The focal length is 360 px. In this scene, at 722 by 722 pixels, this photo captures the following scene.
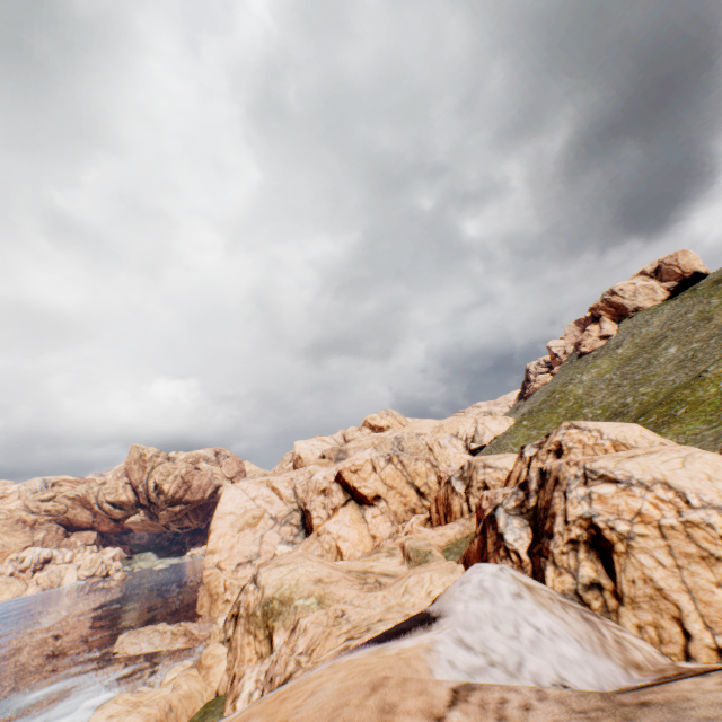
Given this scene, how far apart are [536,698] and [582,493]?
14895 mm

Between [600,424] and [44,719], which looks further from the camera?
[44,719]

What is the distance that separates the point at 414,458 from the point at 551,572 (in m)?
54.0

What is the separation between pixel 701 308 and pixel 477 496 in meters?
69.8

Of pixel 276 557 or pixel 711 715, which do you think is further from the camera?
pixel 276 557

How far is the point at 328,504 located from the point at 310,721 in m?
65.9

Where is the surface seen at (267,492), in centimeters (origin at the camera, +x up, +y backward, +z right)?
(-2676, -7350, -1895)

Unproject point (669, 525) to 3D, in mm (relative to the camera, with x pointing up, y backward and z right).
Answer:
(-5602, -12320, 10530)

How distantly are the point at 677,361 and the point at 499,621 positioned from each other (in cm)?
7403

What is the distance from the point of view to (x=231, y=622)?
27.7m

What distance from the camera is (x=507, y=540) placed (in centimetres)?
1725

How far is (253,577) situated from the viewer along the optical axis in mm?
29406

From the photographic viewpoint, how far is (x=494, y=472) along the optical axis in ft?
142

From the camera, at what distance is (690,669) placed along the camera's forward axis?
491 centimetres

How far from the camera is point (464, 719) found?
2.63 metres

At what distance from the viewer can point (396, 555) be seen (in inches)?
1385

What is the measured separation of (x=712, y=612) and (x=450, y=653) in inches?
488

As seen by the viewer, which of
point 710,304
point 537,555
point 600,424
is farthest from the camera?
point 710,304

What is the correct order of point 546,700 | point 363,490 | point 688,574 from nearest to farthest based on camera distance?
1. point 546,700
2. point 688,574
3. point 363,490

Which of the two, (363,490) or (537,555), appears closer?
(537,555)

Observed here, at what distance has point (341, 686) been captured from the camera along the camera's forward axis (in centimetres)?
353

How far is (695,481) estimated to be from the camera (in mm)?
13008

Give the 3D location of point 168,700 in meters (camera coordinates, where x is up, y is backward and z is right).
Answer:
(-21.03, -22.39, -11.93)
